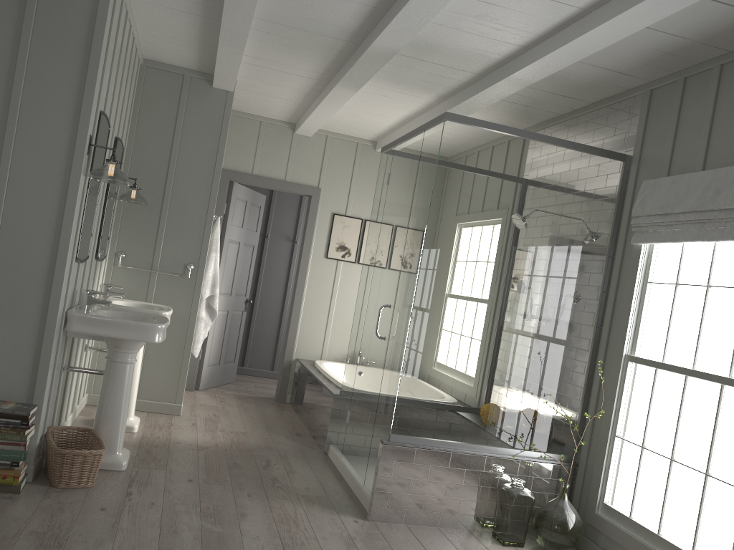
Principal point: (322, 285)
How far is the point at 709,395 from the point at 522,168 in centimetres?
155

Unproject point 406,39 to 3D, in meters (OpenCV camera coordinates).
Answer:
(0.46, -1.35, 3.48)

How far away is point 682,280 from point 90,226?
3.34 metres

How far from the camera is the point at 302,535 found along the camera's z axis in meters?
3.23

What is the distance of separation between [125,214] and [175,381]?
1405 millimetres

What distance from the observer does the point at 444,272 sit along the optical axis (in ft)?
11.9

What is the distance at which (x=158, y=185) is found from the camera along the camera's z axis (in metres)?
5.08

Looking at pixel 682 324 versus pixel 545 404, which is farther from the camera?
pixel 545 404

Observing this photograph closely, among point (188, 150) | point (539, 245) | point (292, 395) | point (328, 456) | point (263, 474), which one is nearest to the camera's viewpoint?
point (539, 245)

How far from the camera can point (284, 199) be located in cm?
764

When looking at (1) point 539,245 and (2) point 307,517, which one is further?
(1) point 539,245

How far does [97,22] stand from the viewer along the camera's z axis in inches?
129

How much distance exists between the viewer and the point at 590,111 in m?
4.30

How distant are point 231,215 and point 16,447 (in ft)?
11.7

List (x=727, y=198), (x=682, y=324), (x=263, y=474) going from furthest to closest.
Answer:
(x=263, y=474)
(x=682, y=324)
(x=727, y=198)

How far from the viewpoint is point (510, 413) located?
3.77 metres

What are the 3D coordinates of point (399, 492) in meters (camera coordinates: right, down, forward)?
(0.44, 1.18, 3.60)

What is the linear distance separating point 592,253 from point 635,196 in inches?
16.0

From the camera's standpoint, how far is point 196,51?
4.60 metres

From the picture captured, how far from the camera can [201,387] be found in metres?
6.32

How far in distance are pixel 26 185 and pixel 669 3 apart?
309 cm

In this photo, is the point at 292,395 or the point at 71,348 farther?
the point at 292,395

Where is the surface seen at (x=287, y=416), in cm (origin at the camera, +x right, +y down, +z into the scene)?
(-32, 121, 583)
